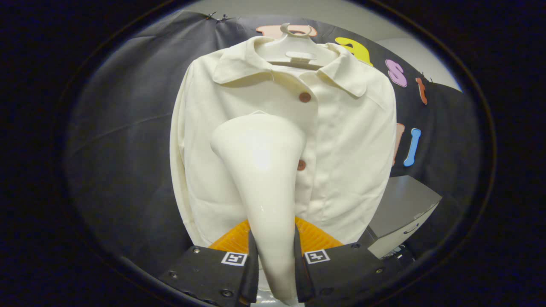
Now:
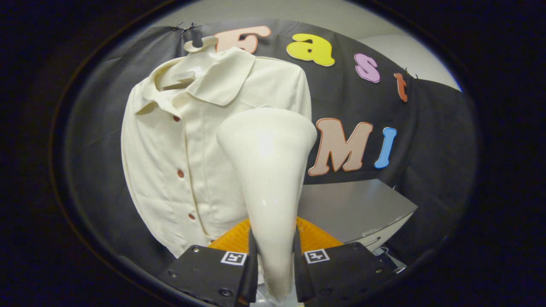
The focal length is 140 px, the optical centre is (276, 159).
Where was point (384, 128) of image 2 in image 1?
[412, 129]
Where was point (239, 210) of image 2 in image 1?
[352, 202]
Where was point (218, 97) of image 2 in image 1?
[352, 87]
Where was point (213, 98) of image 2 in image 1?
[349, 87]
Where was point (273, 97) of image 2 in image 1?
[384, 98]
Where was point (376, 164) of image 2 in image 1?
[405, 163]
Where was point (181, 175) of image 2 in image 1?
[302, 168]
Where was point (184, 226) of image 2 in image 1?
hidden
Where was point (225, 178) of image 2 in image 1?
[352, 169]
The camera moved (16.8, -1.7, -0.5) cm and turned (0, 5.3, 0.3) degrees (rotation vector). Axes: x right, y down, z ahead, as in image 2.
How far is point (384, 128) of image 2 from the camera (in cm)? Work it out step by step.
In image 1: (412, 129)
Lens distortion: too large to triangulate
Depth by eye: about 61.0 cm
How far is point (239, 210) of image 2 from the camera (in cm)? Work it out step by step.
In image 1: (352, 202)
Lens distortion: too large to triangulate
Depth by eye: about 20.9 cm
